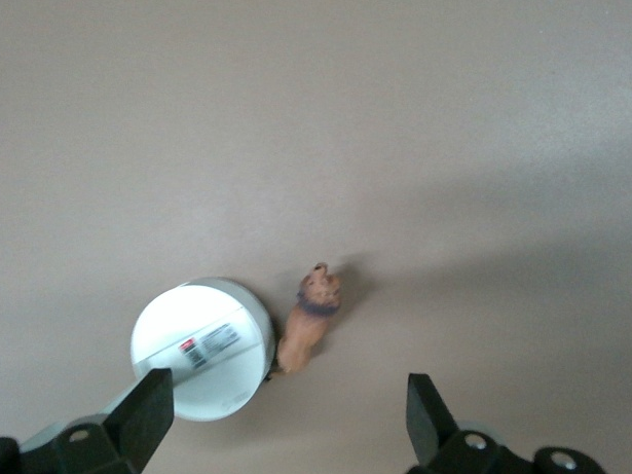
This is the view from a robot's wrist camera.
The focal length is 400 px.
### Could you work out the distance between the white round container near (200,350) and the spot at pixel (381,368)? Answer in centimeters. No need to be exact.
About 16 cm apart.

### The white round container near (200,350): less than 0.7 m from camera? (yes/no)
Yes.

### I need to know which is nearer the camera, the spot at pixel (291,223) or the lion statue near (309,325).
Looks like the lion statue near (309,325).

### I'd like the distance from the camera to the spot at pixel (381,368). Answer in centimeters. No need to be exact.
Close to 35 cm.

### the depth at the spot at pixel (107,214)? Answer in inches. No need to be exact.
Looks like 14 in.

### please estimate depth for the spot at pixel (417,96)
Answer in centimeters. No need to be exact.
That's 33 cm.

